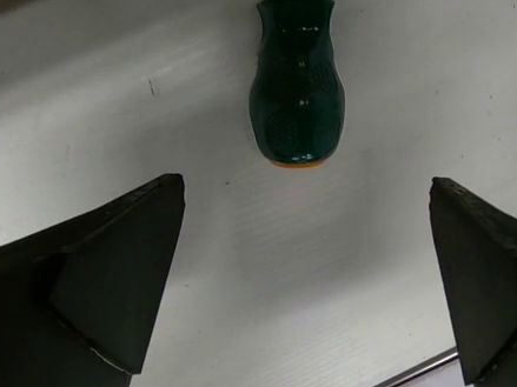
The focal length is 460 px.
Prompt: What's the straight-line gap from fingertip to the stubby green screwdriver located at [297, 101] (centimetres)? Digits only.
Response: 2.8

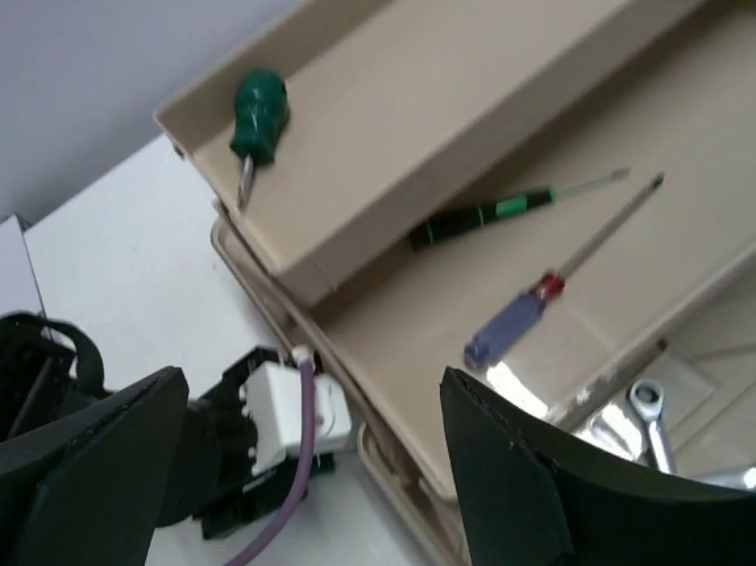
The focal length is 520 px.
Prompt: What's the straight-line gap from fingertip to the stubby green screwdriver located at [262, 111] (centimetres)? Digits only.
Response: 23.4

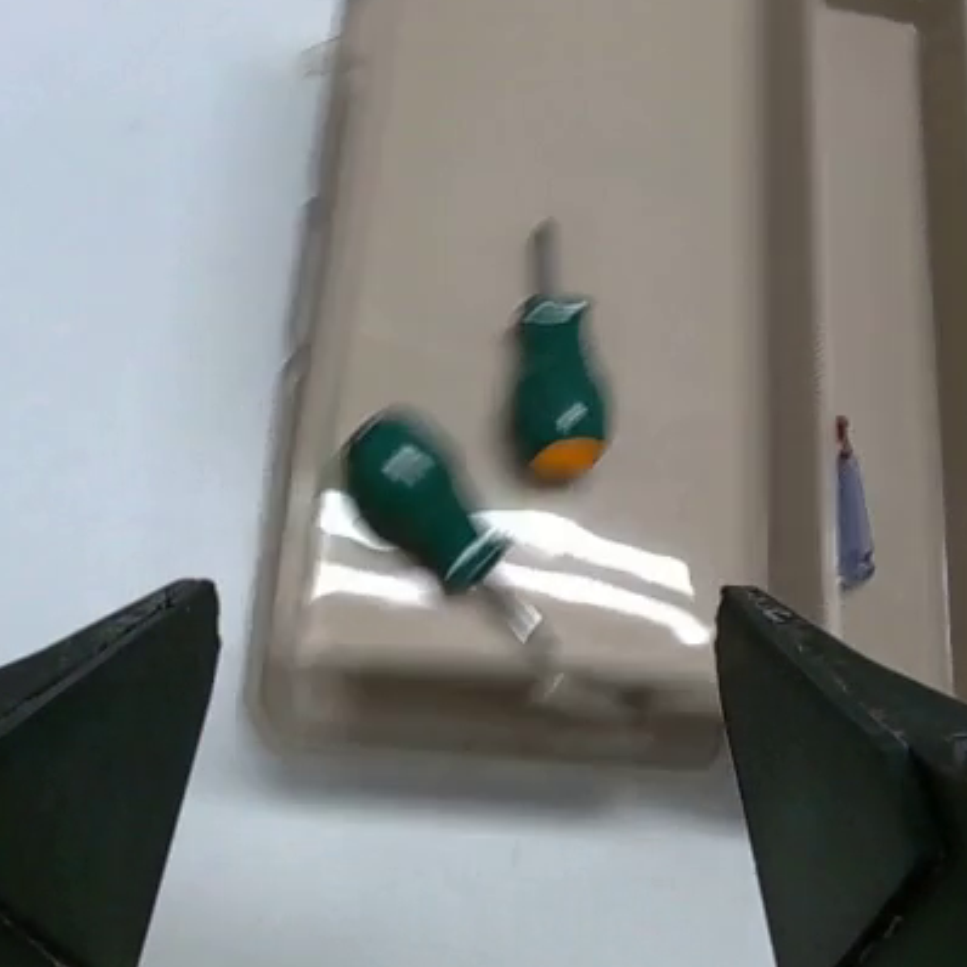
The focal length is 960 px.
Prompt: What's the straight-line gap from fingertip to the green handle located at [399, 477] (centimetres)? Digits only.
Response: 15.1

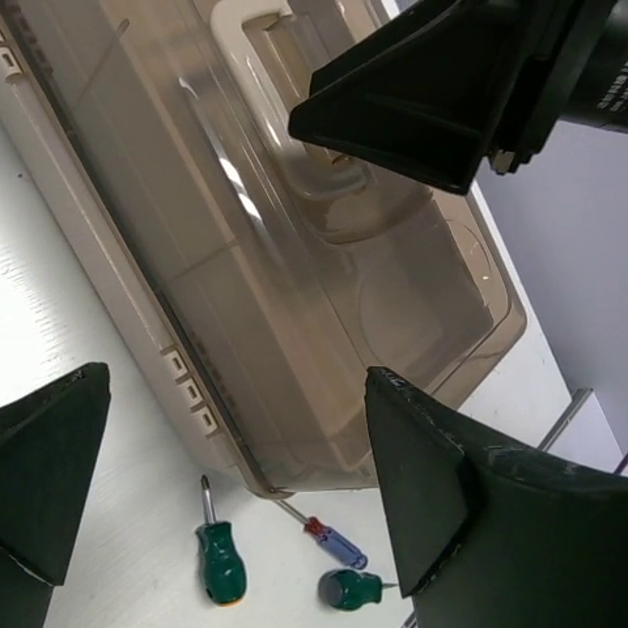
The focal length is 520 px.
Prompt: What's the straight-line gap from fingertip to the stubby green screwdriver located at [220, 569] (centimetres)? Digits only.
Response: 30.1

